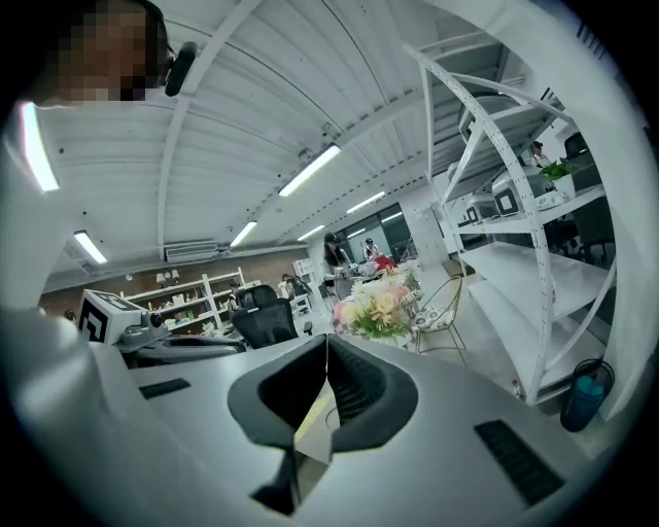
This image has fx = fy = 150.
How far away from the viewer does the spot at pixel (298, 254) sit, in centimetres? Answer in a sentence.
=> In camera coordinates, the spot at pixel (298, 254) has a depth of 573.3 centimetres.
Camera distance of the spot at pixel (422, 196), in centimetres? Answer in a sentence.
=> The spot at pixel (422, 196) has a depth from the camera of 428.8 centimetres.
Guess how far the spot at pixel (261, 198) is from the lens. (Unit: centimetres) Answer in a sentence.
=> Along the camera's viewing axis, the spot at pixel (261, 198) is 286.2 centimetres out.
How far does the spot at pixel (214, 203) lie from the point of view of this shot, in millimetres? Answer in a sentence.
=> Looking through the camera, the spot at pixel (214, 203) is about 2364 millimetres away.
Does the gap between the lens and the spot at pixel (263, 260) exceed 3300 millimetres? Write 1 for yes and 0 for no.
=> 1
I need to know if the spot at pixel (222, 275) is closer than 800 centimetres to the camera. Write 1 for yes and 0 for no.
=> 1
